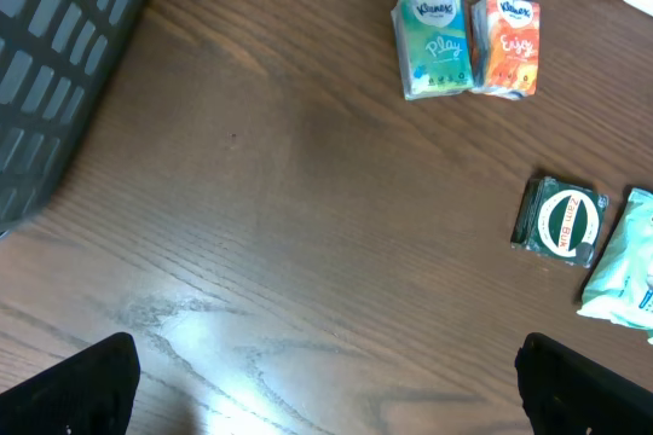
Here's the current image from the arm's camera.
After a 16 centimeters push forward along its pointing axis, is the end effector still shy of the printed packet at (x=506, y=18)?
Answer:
yep
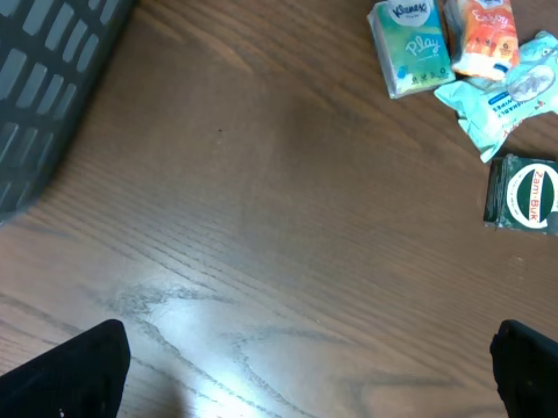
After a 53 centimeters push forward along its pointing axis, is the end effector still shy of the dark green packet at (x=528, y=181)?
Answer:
nope
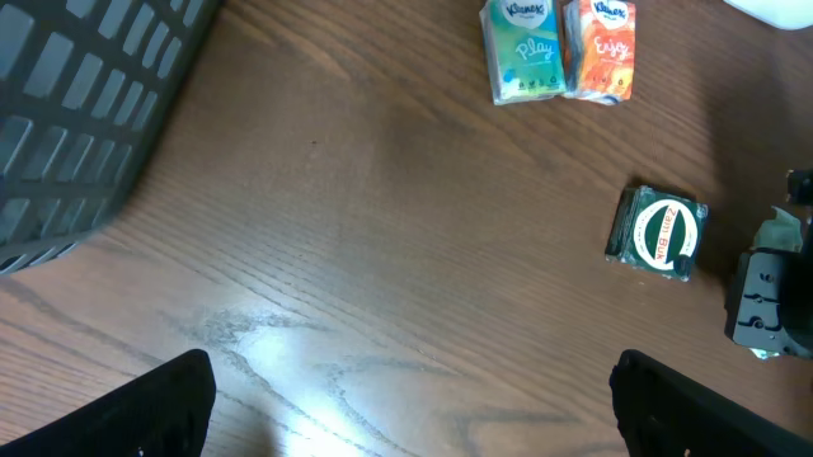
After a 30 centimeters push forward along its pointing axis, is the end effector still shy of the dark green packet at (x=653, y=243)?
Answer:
nope
